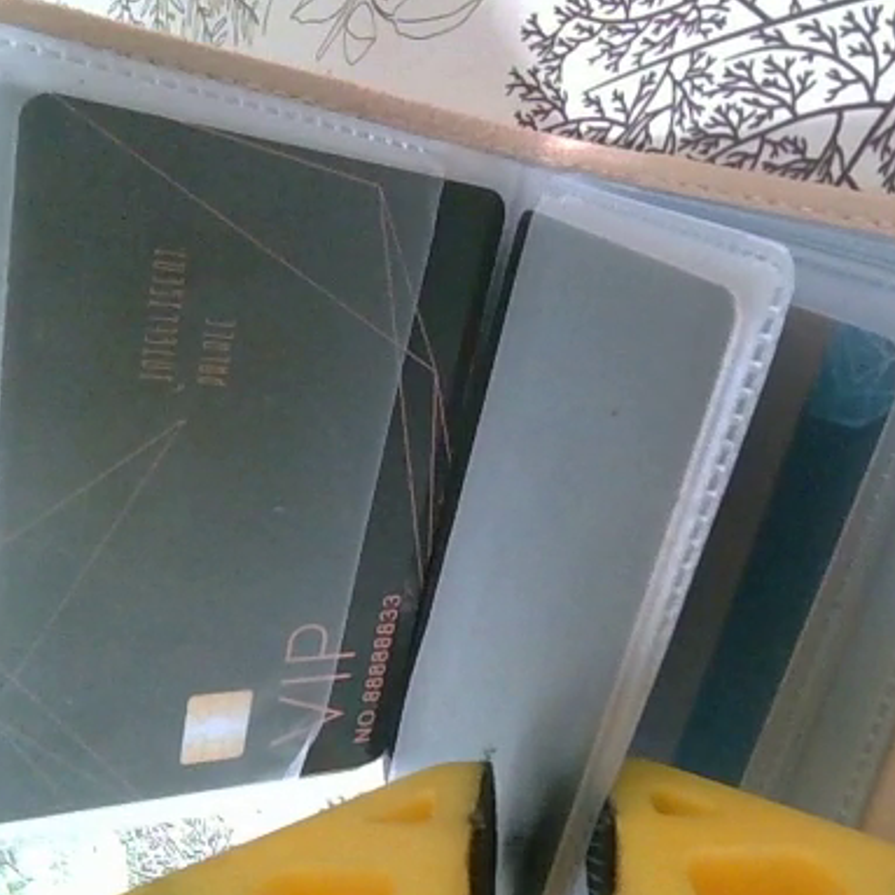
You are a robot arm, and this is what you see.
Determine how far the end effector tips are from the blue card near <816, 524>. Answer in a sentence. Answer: The Euclidean distance from the gripper fingertips to the blue card near <816, 524> is 4.0 centimeters.
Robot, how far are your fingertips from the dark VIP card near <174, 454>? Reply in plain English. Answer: Distance from the fingertips to the dark VIP card near <174, 454>: 5.4 centimeters.
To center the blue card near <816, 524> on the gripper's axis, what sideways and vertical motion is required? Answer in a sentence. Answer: The in-plane displacement from the gripper axis to the blue card near <816, 524> amounts to 2.9 centimeters right and 2.5 centimeters up.
